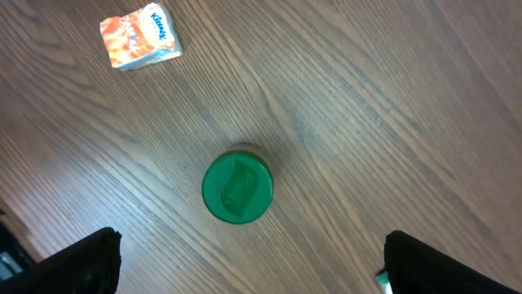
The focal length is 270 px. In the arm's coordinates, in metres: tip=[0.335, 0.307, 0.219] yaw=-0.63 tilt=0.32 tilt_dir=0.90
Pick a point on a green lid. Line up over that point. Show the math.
Green lid: pixel (238, 180)
Going straight down, the gripper lands at: (257, 167)
Offset right in the picture ≈ -0.017 m
Offset up in the picture ≈ -0.012 m
Picture right, in the arm's axes = (cos(yaw), sin(yaw)) = (cos(-0.63), sin(-0.63)) = (0.808, -0.589)
Picture up, in the arm's axes = (-sin(yaw), cos(yaw)) = (0.589, 0.808)
Move = offset right × picture right + offset up × picture up = -0.017 × (0.808, -0.589) + (-0.012) × (0.589, 0.808) = (-0.021, 0.000) m
New position = tip + move = (0.335, 0.307) + (-0.021, 0.000) = (0.314, 0.307) m
Distance to move = √((-0.021)² + 0.000²) = 0.021 m
Lined up before moving (within 0.02 m)? 0.021 ≥ 0.02, so no
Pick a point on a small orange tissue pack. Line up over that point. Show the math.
Small orange tissue pack: pixel (140, 37)
Going straight down, the gripper lands at: (257, 167)
Offset right in the picture ≈ -0.123 m
Offset up in the picture ≈ 0.128 m
Picture right, in the arm's axes = (cos(yaw), sin(yaw)) = (cos(-0.63), sin(-0.63)) = (0.808, -0.589)
Picture up, in the arm's axes = (-sin(yaw), cos(yaw)) = (0.589, 0.808)
Move = offset right × picture right + offset up × picture up = -0.123 × (0.808, -0.589) + 0.128 × (0.589, 0.808) = (-0.024, 0.176) m
New position = tip + move = (0.335, 0.307) + (-0.024, 0.176) = (0.311, 0.483) m
Distance to move = √((-0.024)² + 0.176²) = 0.178 m
Lined up before moving (within 0.02 m)? 0.178 ≥ 0.02, so no
